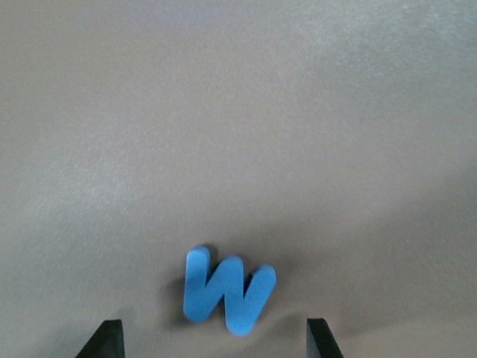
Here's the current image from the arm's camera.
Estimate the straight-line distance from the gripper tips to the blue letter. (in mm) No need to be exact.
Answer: ~17 millimetres.
